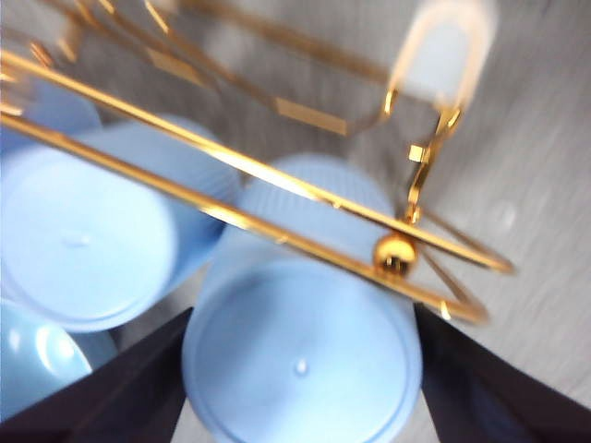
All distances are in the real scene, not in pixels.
Input: Quick check: how far is the spot at (506, 78) from the spot at (11, 283)? Reply in plain English.
Output: Approximately 244 millimeters.
Input: Checking: how far is the spot at (506, 78) from my camera right now? Reply in plain English.
Output: Close to 228 millimeters.
Input: At what distance from the camera does the spot at (107, 230) appear? Reply in plain English.
Output: The spot at (107, 230) sits about 123 millimeters away.
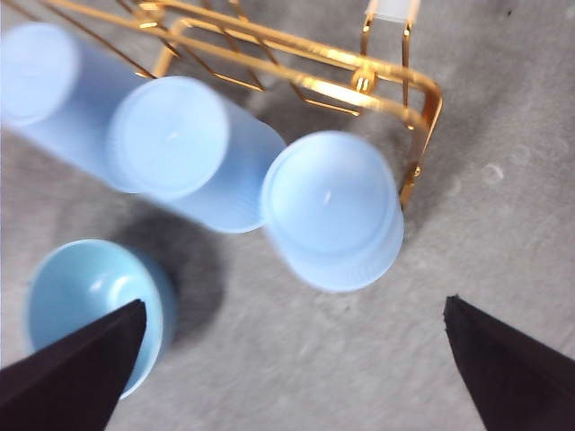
Input: Quick check: how far is the spot at (294, 24) from the spot at (497, 33)? Reply in plain English.
Output: Approximately 149 millimeters.
Input: Checking: how far is the spot at (523, 98) from my camera right now? Reply in plain English.
Output: Close to 279 millimeters.
Input: At what distance from the camera does the spot at (294, 24) appear? Reply in plain English.
Output: The spot at (294, 24) sits about 322 millimeters away.
